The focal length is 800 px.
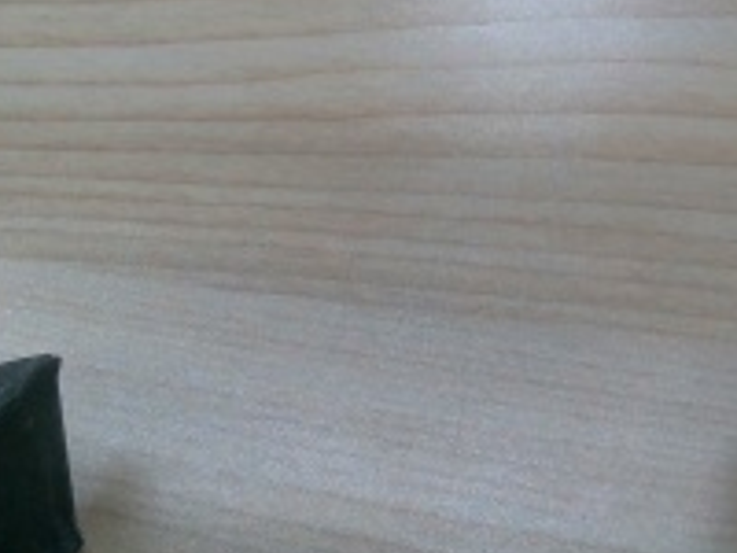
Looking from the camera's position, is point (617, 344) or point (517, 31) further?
point (517, 31)

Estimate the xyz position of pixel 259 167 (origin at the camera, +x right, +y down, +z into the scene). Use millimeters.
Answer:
(-17, -16, 125)

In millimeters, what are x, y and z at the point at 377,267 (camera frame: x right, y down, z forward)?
(1, -1, 115)

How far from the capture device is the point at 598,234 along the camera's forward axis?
118mm

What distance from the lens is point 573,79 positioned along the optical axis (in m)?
0.13

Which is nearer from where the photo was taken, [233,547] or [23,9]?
[233,547]

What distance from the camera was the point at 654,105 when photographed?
13.1cm

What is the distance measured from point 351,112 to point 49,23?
0.184 ft

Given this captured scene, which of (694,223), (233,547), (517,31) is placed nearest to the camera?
(233,547)

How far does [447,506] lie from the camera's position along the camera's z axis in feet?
0.32

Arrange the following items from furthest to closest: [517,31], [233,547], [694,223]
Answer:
[517,31] > [694,223] > [233,547]

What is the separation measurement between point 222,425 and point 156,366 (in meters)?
0.01

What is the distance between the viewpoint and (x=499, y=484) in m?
0.10

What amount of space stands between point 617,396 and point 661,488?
13 millimetres

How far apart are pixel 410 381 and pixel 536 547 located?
2.6 cm

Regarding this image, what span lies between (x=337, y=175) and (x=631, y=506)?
0.06 metres

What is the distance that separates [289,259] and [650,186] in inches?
2.19

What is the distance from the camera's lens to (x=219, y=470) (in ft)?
0.33

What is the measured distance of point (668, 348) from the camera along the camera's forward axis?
10.8 centimetres

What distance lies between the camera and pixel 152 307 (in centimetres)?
11.2

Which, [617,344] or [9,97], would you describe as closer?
[617,344]

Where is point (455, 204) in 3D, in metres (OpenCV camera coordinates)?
(0.013, -0.011, 0.121)

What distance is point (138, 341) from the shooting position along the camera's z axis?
0.11 m
